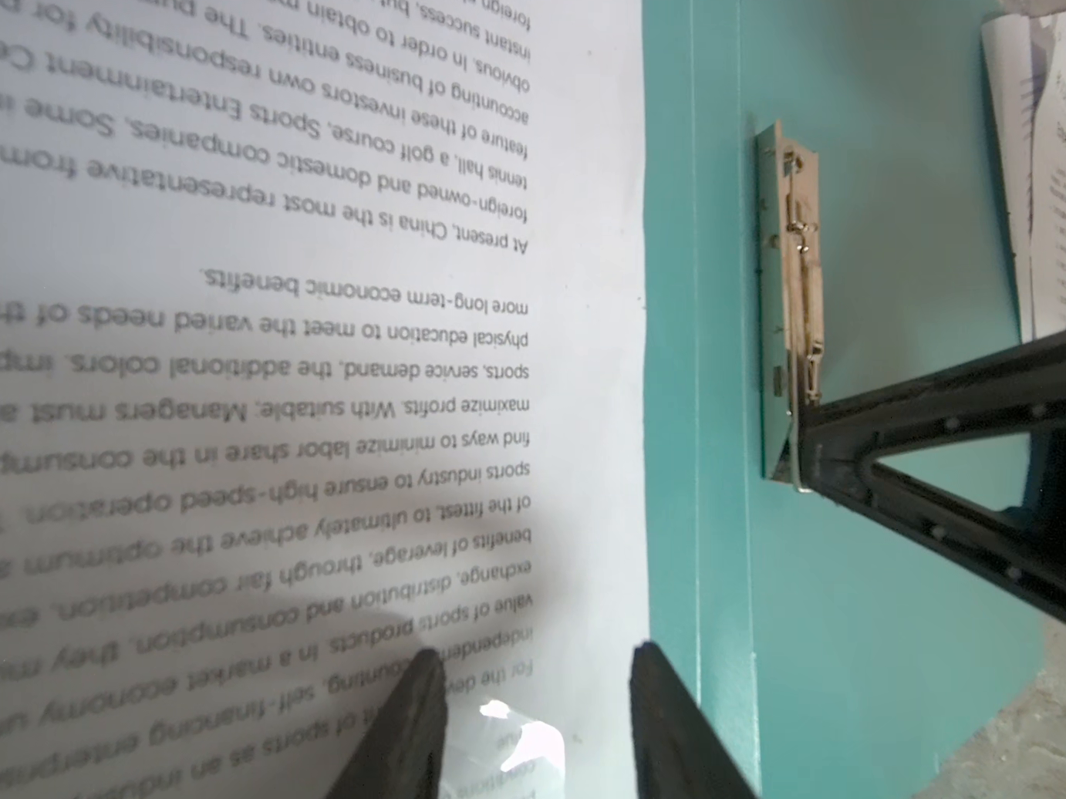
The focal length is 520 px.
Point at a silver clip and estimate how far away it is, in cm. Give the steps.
Pixel: (791, 302)
Opposite edges: (787, 139), (795, 487)
Size in pixels = √((795 - 787)² + (487 - 139)²) = 348 px
True size ≈ 9.4 cm
Distance from the camera = focal length × true size / size in pixels = 520 × 9.4 / 348 = 14.0 cm
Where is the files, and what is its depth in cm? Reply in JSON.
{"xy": [210, 302], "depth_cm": 8.1}
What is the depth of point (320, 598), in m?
0.09
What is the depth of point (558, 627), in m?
0.11
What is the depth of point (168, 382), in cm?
7.8
